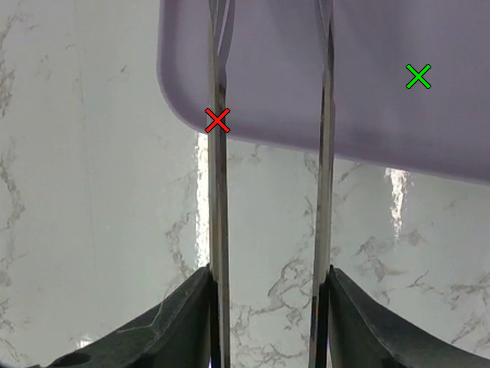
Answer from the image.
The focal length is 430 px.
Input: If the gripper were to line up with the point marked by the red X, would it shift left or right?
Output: Left
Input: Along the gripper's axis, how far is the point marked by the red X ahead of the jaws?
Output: 12.2 centimeters
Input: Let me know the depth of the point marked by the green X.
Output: 22.1 centimeters
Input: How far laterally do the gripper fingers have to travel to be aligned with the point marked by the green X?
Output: Right: 7.8 centimeters
